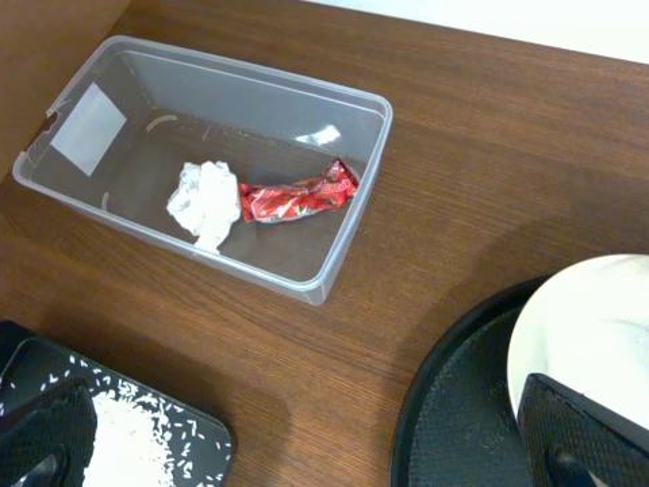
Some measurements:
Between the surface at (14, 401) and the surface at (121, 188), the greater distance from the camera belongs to the surface at (121, 188).
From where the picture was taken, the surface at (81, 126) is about 17.7 inches away.
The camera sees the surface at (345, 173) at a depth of 17.1 inches.
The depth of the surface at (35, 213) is 19.4 inches.
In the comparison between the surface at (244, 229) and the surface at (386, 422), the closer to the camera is the surface at (386, 422).
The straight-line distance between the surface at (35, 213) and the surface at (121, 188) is 4.1 inches.
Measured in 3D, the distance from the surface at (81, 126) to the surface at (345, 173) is 11.1 inches.
